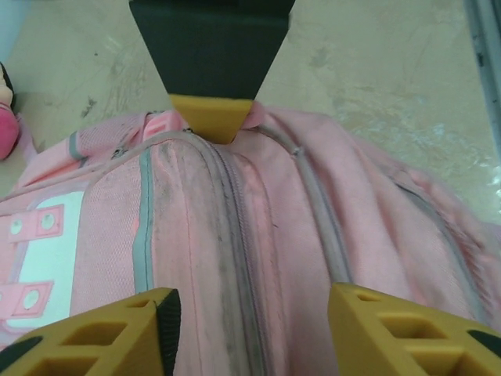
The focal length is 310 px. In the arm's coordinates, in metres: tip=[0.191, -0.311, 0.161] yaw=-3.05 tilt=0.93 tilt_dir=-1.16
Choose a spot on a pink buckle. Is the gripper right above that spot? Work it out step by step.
Pink buckle: at (23, 301)
Going straight down, the gripper lands at: (289, 303)
Error right in the image ≈ -0.193 m
Error up in the image ≈ 0.004 m
Image right, in the arm's axes = (cos(yaw), sin(yaw)) = (cos(-3.05), sin(-3.05)) = (-0.996, -0.091)
Image up, in the arm's axes = (-sin(yaw), cos(yaw)) = (0.091, -0.996)
Move = error right × image right + error up × image up = -0.193 × (-0.996, -0.091) + 0.004 × (0.091, -0.996) = (0.193, 0.014) m
Target = tip + move = (0.191, -0.311) + (0.193, 0.014) = (0.384, -0.297) m
Length of the move = √(0.193² + 0.014²) = 0.194 m
Lined up (within 0.02 m)? 0.194 ≥ 0.02, so no
